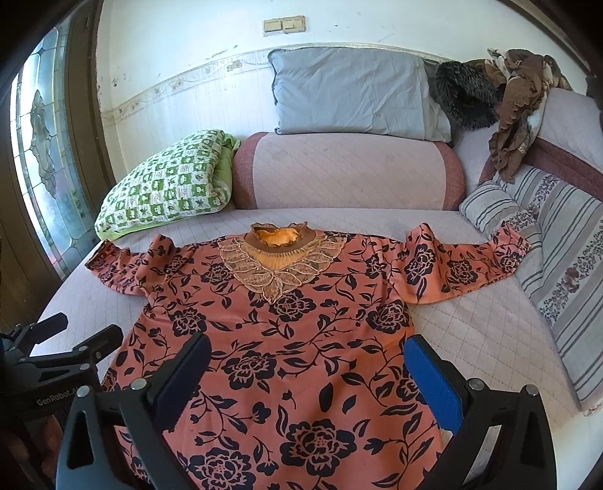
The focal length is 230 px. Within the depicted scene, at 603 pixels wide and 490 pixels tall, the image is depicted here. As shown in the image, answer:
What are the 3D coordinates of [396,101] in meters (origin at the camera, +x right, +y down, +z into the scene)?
(0.322, -0.573, 0.625)

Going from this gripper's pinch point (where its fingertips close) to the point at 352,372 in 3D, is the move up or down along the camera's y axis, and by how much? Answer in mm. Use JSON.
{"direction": "down", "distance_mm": 91}

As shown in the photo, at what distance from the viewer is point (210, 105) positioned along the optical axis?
2.601 ft

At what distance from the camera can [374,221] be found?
615 mm

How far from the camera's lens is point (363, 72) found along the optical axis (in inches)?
23.48

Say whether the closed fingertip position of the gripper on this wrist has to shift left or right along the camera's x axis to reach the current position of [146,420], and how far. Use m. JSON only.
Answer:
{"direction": "left", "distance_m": 0.049}

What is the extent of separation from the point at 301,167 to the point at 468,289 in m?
0.567

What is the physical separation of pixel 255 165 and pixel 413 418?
0.752 m

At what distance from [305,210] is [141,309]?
1.685ft

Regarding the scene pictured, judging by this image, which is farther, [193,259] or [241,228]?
[241,228]

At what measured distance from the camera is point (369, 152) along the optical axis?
0.648 m

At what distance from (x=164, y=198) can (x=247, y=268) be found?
0.397 m

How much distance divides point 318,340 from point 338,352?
4.4cm

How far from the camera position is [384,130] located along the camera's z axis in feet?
2.208

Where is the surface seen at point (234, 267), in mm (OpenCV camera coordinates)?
(-142, 8, 451)

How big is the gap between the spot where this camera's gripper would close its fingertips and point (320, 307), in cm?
23.5

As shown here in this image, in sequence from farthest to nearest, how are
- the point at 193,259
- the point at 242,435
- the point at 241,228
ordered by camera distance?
the point at 241,228
the point at 193,259
the point at 242,435

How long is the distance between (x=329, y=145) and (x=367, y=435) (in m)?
0.729

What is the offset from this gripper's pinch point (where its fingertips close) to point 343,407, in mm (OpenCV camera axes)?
(42, 124, 91)

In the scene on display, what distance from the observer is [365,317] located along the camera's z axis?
330mm

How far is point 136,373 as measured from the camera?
254 mm

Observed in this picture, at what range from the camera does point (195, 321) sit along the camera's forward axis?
33.4cm

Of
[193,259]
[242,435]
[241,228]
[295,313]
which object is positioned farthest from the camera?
[241,228]

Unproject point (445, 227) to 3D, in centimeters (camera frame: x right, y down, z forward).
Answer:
(40.7, -10.6, 57.7)

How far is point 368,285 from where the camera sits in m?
0.394

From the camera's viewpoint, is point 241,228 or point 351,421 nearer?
point 351,421

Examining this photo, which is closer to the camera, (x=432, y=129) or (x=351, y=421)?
(x=351, y=421)
